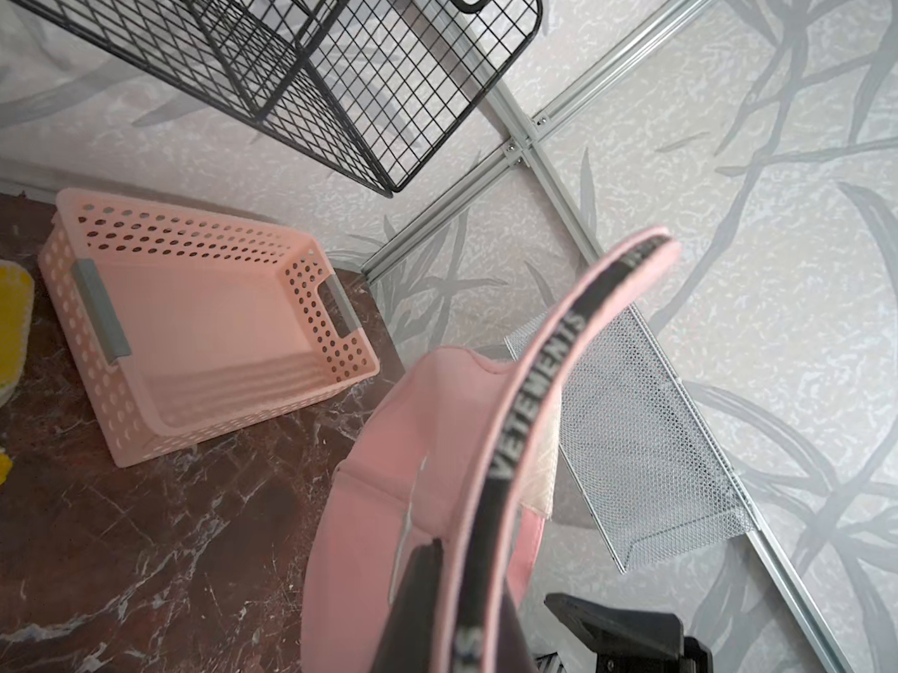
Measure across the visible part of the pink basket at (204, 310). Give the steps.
Actual size: about 30.2 cm
Opposite edges: (68, 342), (320, 247)
Apparent size = sqrt((320 - 68)^2 + (342 - 247)^2) = 269 px
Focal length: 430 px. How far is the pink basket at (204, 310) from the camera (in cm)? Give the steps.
Depth = focal length * actual size / apparent size = 430 * 30.2 / 269 = 48.3 cm
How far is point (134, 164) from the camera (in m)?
0.46
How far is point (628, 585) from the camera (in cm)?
67.0
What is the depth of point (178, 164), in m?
0.48
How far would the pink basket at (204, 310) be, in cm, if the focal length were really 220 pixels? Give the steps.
Depth = focal length * actual size / apparent size = 220 * 30.2 / 269 = 24.7 cm
